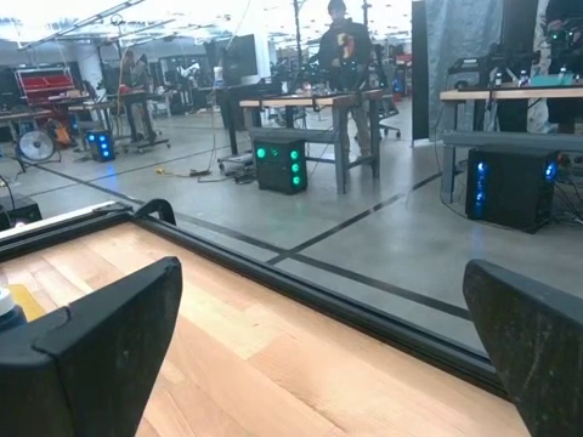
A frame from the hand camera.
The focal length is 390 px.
Question: What's the z-distance of the point at <437, 253> from the camera, in meters?
Answer: 2.24 meters.

Question: What's the z-distance of the point at <518, 369> from the camera, in meters?
Answer: 0.09 meters.

Question: What's the z-distance of the point at <573, 244> from the camera, in meters?
Answer: 2.17 meters.

Question: What's the z-distance of the point at <134, 86> from the camera, in meters?
Answer: 4.87 meters.

Question: What's the z-distance of the point at <129, 355> from the camera, in meters?
Answer: 0.08 meters.

